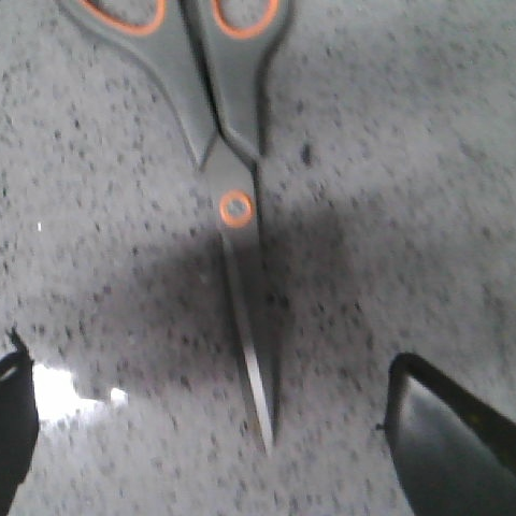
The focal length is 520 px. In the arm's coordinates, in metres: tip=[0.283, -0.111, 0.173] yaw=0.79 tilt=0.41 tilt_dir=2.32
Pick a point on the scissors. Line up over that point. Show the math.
Scissors: at (205, 63)
Where the gripper would land: (217, 348)
Gap right in the image ~ -0.001 m
Gap up in the image ~ 0.096 m
Image right, in the arm's axes = (cos(yaw), sin(yaw)) = (cos(0.79), sin(0.79)) = (0.704, 0.710)
Image up, in the arm's axes = (-sin(yaw), cos(yaw)) = (-0.710, 0.704)
Move = gap right * image right + gap up * image up = -0.001 * (0.704, 0.710) + 0.096 * (-0.710, 0.704) = (-0.069, 0.067) m
New position = tip + move = (0.283, -0.111) + (-0.069, 0.067) = (0.214, -0.044) m
Distance to move = sqrt((-0.069)**2 + 0.067**2) = 0.096 m
Lined up already (within 0.02 m)? 0.096 >= 0.02, so no
